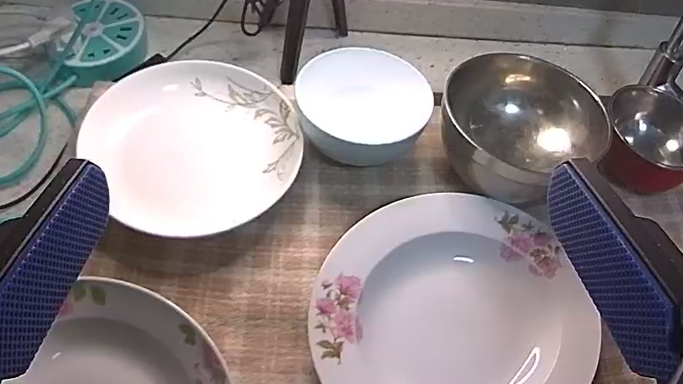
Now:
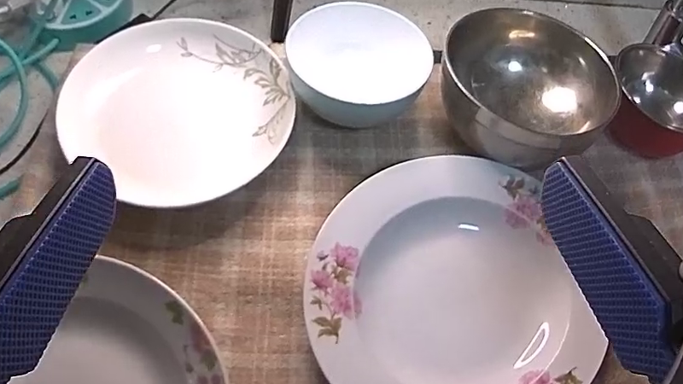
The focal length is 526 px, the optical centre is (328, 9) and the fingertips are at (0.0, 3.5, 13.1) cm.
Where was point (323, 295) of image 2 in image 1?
[327, 320]
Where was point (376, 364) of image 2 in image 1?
out of view
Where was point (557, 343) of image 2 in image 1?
[548, 367]
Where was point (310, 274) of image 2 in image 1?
[315, 301]
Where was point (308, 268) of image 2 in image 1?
[313, 295]
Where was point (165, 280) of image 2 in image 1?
[178, 303]
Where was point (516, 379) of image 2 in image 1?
out of view
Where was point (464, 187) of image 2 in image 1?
[462, 222]
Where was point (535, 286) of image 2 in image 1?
[528, 313]
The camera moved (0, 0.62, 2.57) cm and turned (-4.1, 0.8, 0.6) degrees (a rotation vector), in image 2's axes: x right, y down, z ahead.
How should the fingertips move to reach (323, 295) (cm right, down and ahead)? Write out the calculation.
In image 1: (327, 320)
Lens distortion: too large to triangulate
Depth: about 27.5 cm
Right of the camera: about -0.3 cm
Down from the camera: about 16.7 cm
From the fingertips = (right, down, depth) - fingertips = (-0.3, 16.7, 27.5) - (0.0, 3.5, 13.1) = (-0.3, 13.2, 14.4) cm
Would the fingertips close on that exact spot? no
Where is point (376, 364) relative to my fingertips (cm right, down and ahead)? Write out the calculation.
In image 1: out of view, so can't triangulate
Depth: about 25.2 cm
Right of the camera: about 2.7 cm
Down from the camera: about 20.5 cm
From the fingertips = (right, down, depth) - fingertips = (2.7, 20.5, 25.2) - (0.0, 3.5, 13.1) = (2.7, 17.0, 12.1) cm
Would the fingertips close on that exact spot? no
